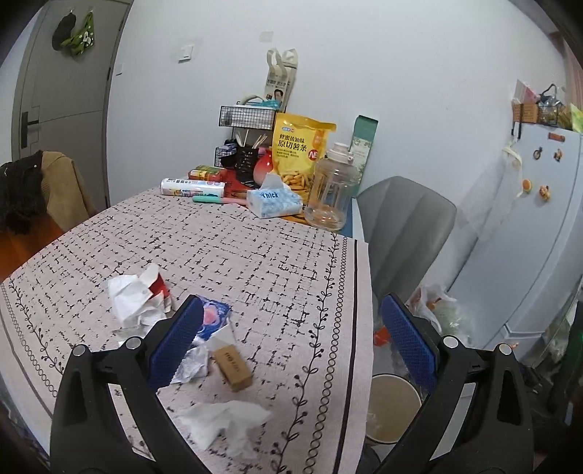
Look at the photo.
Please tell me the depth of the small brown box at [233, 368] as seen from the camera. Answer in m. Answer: Around 0.199 m.
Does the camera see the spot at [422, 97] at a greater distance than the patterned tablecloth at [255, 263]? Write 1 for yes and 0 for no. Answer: 1
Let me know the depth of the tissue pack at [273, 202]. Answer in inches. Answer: Around 22.7 in.
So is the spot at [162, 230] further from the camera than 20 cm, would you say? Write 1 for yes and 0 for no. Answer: 1
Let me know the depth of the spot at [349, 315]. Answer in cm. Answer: Around 34.2 cm.
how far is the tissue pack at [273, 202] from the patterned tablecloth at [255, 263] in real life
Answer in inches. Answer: Around 8.3 in.
